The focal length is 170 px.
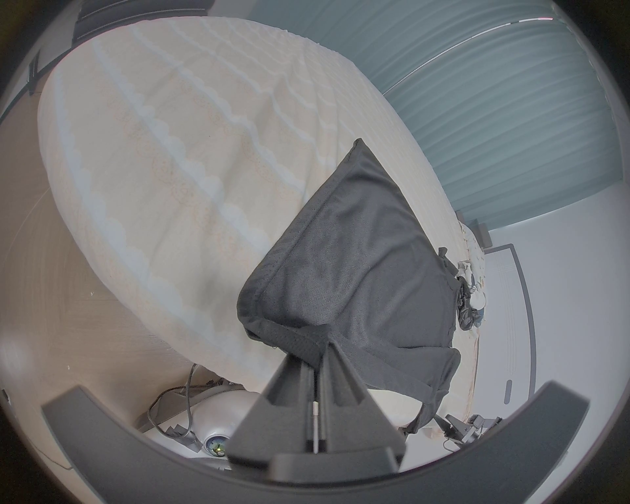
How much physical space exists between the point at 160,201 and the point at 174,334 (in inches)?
3.72

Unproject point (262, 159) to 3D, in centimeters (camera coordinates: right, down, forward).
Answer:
(-5.2, -9.3, 15.5)

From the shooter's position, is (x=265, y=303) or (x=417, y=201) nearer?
(x=265, y=303)

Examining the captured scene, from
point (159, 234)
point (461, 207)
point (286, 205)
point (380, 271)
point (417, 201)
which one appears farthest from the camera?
point (461, 207)

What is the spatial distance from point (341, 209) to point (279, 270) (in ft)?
0.36

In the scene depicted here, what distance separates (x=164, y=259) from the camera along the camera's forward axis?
0.296 ft

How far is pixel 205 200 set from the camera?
0.11 m

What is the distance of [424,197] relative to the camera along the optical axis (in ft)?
1.74

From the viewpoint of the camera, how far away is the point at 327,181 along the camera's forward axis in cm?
20.2

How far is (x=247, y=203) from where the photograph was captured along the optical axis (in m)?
0.14

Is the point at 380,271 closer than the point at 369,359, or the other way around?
the point at 369,359

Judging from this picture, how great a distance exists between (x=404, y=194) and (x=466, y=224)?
1.85m

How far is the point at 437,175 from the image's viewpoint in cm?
128.5

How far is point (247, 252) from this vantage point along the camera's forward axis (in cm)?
12.7

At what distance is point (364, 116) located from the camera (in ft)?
1.26

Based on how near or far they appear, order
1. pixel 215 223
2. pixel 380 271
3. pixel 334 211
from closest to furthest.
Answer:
pixel 215 223
pixel 334 211
pixel 380 271

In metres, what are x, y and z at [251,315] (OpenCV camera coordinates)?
(-0.045, 0.045, 0.114)

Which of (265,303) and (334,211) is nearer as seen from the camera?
(265,303)

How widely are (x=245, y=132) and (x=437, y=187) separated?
111.7 centimetres

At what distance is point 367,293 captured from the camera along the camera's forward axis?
0.643 ft

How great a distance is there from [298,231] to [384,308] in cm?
15.1

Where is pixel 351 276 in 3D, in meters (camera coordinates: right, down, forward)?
(0.040, 0.026, 0.179)

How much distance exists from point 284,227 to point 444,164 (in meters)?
1.73
